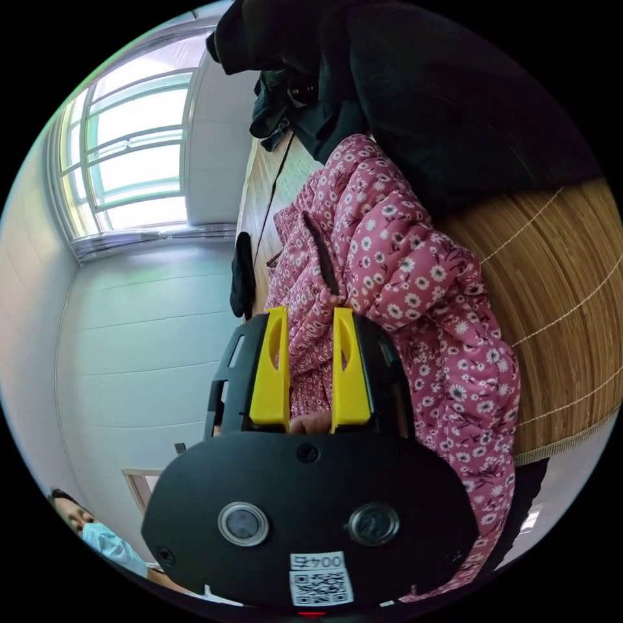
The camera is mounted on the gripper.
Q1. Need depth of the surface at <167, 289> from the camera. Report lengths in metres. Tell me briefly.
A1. The surface at <167, 289> is at a depth of 1.967 m.

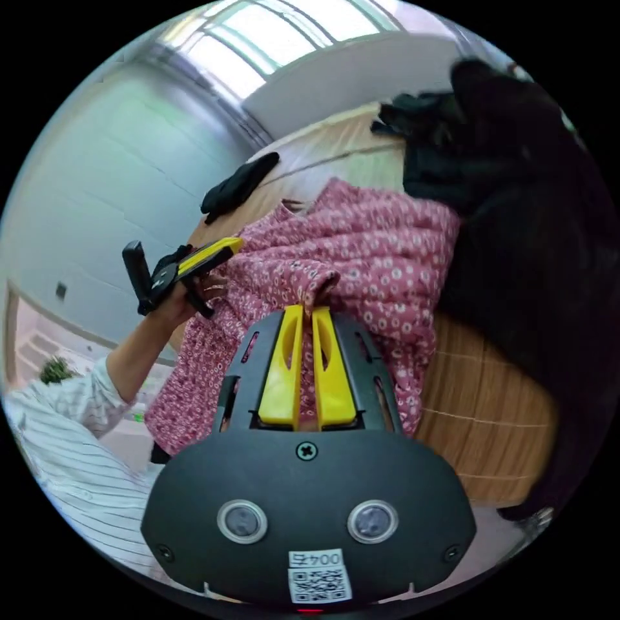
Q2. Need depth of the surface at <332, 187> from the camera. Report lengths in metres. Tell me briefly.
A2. The surface at <332, 187> is at a depth of 0.355 m.

